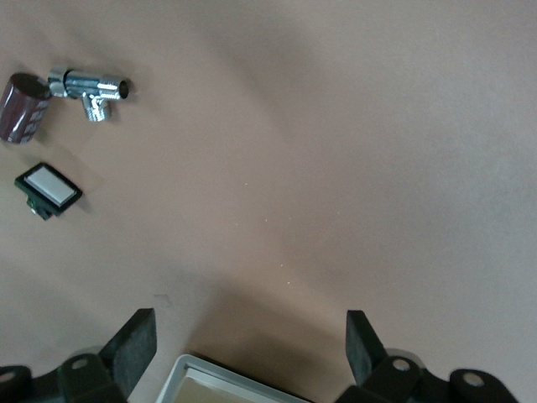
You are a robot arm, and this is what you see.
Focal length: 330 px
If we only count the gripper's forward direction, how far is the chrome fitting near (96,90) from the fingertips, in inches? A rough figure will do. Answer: 4 in
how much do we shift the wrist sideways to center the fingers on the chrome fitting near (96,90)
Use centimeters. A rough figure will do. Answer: 13 cm to the left
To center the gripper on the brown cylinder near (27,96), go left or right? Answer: left
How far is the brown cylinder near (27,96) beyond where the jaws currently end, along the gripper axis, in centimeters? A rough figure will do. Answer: 11 cm
